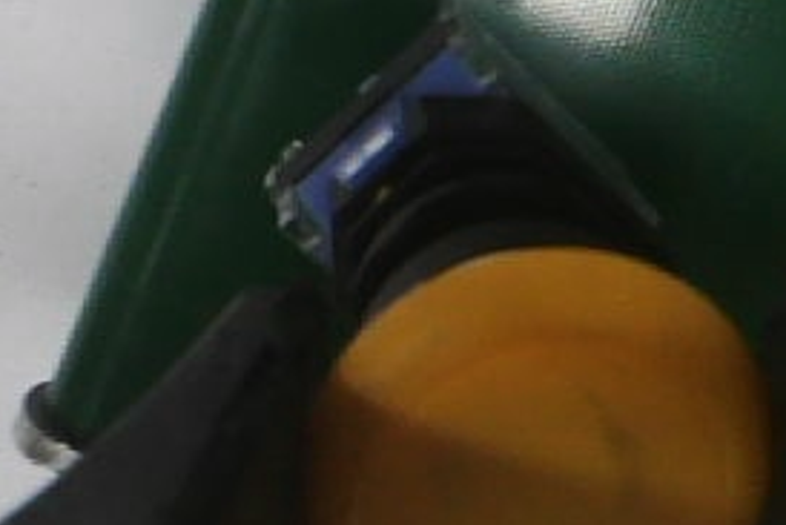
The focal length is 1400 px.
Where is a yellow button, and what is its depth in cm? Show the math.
Position in the image: (537, 471)
Opposite edges: (311, 463), (767, 463)
Apparent size = 767 − 311 = 456 px
True size ≈ 3.7 cm
Distance = focal length × true size / apparent size = 1400 × 3.7 / 456 = 11.4 cm
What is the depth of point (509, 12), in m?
0.201
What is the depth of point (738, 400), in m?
0.114
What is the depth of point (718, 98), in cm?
20.8
